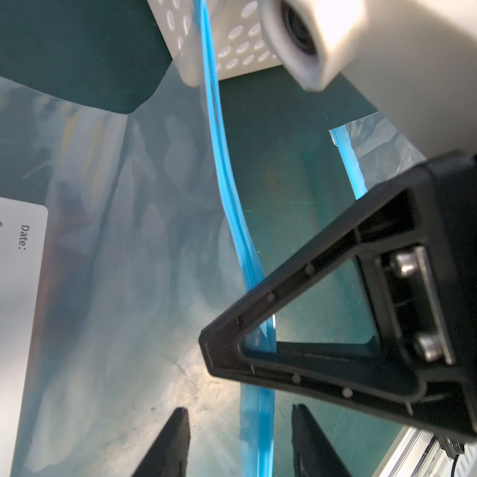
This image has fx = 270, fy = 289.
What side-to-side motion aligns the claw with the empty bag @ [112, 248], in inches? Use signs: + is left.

3.1

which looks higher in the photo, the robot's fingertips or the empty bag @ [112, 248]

the empty bag @ [112, 248]

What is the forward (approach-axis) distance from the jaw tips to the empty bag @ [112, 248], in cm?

8.5

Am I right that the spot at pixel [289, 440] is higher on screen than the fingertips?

no

